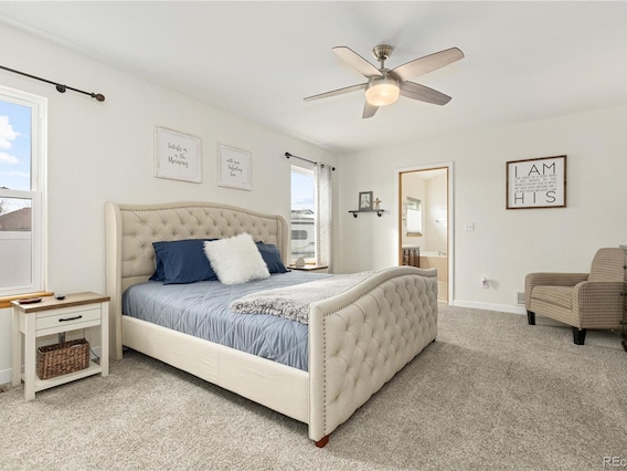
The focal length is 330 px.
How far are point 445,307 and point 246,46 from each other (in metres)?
3.83

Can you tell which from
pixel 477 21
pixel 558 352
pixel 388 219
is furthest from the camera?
pixel 388 219

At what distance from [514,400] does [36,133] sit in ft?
12.2

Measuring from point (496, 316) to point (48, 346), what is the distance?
435 centimetres

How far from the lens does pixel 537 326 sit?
11.5ft

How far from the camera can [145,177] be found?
10.1 ft

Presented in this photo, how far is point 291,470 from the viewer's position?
143 cm

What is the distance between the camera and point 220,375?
6.50 feet

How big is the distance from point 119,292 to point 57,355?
0.62 metres

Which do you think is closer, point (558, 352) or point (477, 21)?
point (477, 21)

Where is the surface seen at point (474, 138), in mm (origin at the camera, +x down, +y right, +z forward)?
(-1297, 2161, 4433)

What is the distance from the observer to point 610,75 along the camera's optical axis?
9.41 feet

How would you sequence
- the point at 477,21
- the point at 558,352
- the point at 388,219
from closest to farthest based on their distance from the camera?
the point at 477,21
the point at 558,352
the point at 388,219

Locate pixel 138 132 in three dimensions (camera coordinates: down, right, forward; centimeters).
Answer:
(-93, -156, 303)

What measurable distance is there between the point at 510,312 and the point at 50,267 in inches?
188

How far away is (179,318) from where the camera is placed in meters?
2.25

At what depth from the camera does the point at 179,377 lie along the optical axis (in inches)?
92.7

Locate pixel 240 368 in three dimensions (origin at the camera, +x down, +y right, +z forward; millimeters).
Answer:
(739, -406, 1867)

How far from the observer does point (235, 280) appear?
112 inches

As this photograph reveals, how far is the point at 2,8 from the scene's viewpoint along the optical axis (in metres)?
2.14

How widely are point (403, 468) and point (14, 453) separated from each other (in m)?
1.76

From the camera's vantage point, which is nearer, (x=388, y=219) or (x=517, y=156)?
(x=517, y=156)

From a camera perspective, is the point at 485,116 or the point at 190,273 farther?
the point at 485,116
